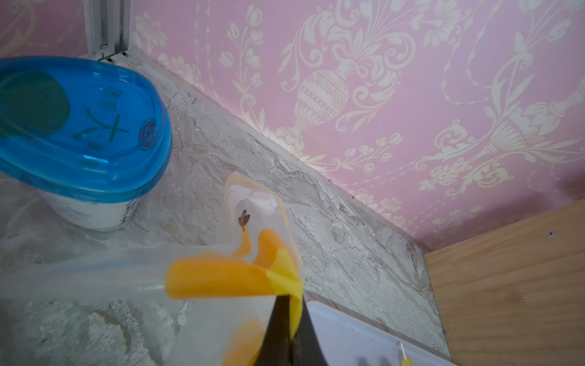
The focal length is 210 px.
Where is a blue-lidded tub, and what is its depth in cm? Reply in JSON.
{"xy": [83, 127], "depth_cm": 12.8}
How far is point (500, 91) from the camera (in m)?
0.296
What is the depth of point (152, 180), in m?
0.137
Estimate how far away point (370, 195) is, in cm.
47.2
